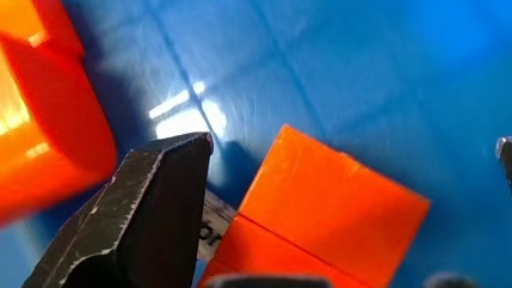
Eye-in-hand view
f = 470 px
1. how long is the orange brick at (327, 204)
3.5 cm
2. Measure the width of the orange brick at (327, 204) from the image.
2.1 cm
